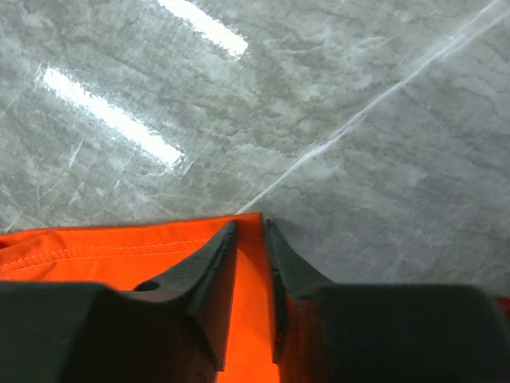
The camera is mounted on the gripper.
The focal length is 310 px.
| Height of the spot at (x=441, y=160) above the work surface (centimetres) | 0.0 |
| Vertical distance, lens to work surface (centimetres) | 13.5 |
